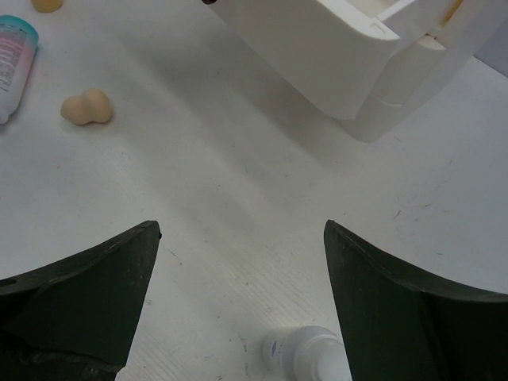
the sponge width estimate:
37 mm.
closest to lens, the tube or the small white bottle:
The small white bottle.
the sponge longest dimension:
56 mm.
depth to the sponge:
357 mm.
